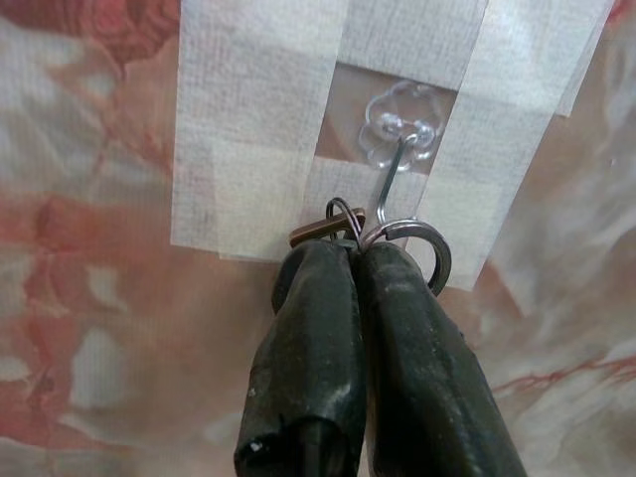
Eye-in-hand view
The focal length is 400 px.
Between pixel x=123, y=40 and pixel x=566, y=117, which is at greater depth? Answer: pixel x=566, y=117
Between pixel x=509, y=386 and pixel x=22, y=84, which is at greater depth? Answer: pixel x=509, y=386
Between pixel x=159, y=441 and pixel x=285, y=36, which is at greater depth? Answer: pixel x=159, y=441
Pixel x=159, y=441 and pixel x=123, y=40: distance? No need to be exact. Answer: 14 cm
What's the depth to pixel x=379, y=302? No need to be exact. Answer: 7 cm
Compute the norm of the vector from pixel x=22, y=84 to pixel x=509, y=386. No need to be exact. Answer: 22 cm
